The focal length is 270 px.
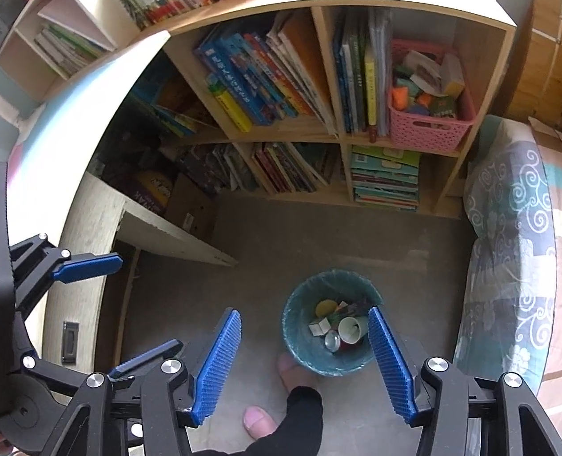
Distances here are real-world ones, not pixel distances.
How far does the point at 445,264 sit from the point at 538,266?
1.551ft

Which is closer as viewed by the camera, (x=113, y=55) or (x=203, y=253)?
(x=113, y=55)

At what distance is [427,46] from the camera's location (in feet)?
1.595

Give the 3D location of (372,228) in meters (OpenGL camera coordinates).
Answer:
(0.315, 0.002, -0.903)

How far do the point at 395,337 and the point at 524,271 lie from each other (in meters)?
0.481

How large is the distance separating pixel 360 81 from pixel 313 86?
9.3 cm

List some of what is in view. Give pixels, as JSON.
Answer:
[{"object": "pink basket", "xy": [432, 112]}, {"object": "wooden bookshelf", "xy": [323, 134]}]

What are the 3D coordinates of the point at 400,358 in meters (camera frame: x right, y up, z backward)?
(0.038, -0.042, -0.075)

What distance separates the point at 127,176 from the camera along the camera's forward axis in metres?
0.743

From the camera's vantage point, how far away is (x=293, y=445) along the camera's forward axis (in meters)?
0.409

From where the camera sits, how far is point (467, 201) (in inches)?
25.05

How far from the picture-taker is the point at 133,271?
3.442 feet

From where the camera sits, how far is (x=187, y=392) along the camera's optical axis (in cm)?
6.6

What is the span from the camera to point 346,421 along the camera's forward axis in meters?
0.696

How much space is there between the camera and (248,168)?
35.65 inches

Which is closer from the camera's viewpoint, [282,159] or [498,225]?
[498,225]

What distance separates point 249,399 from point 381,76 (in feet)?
3.253

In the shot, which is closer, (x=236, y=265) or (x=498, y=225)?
(x=498, y=225)
